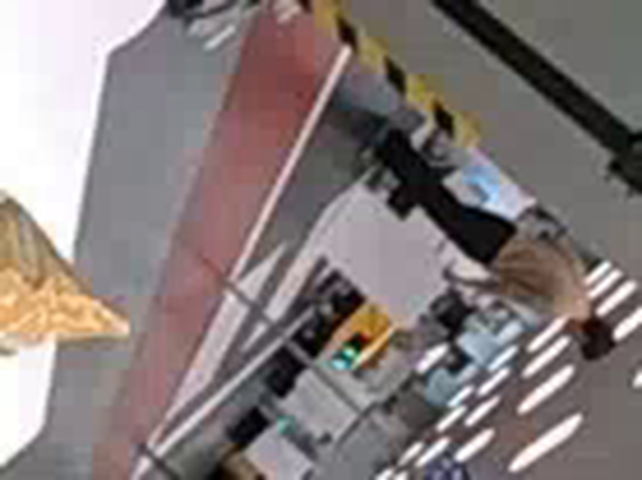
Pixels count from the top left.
Question: How much extra depth does the spot at <417, 223> have over the spot at <200, 237> in feet?
Answer: 8.3

Question: Which is at a greater distance from the camera, the spot at <173, 228> or the spot at <200, 34>?
Answer: spot at <173, 228>

Question: The spot at <2, 371> and the spot at <293, 2>: which is further from the camera?
Answer: spot at <293, 2>

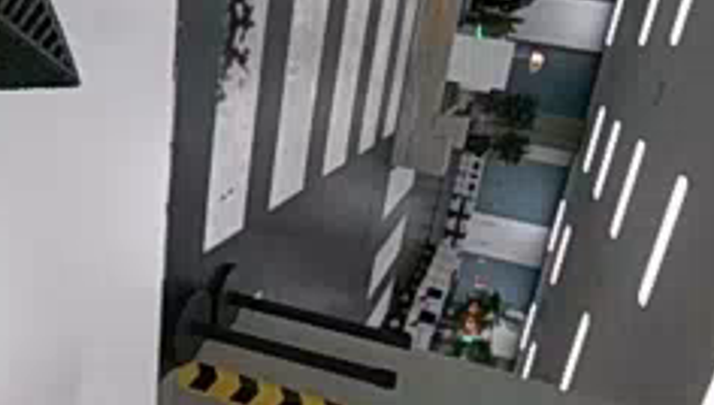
Question: How much extra depth does the spot at <291, 152> have over the spot at <62, 110> in feet?
Answer: 10.0

Question: Which is at a greater distance from the camera, the spot at <639, 373> or the spot at <210, 200>?
Answer: spot at <639, 373>

Question: The spot at <355, 249> and the spot at <455, 370>: which is further from the camera?
Answer: spot at <355, 249>

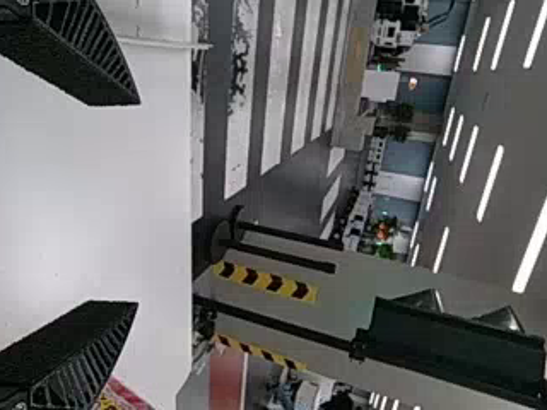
Question: How much extra depth does the spot at <313, 58> have over the spot at <341, 306> in feet?
Answer: 5.8

Question: Which is at a greater distance from the camera, the spot at <284, 269> or the spot at <388, 125>?
Answer: spot at <388, 125>

Question: The spot at <366, 101> and the spot at <341, 299>: which is further from the camera?
Answer: spot at <366, 101>

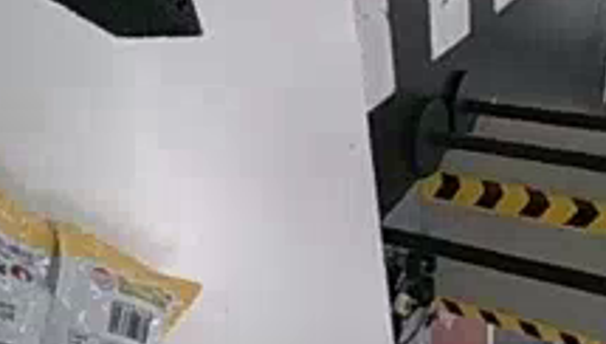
Question: How much extra depth does the spot at <353, 320> have over the spot at <85, 339> in feet?
Answer: 0.9

Question: Which is at a greater distance from the camera, the spot at <23, 105> or the spot at <249, 156>?
Answer: spot at <249, 156>

Question: The spot at <193, 280> and the spot at <505, 29>: which is further from the camera?
Answer: spot at <505, 29>

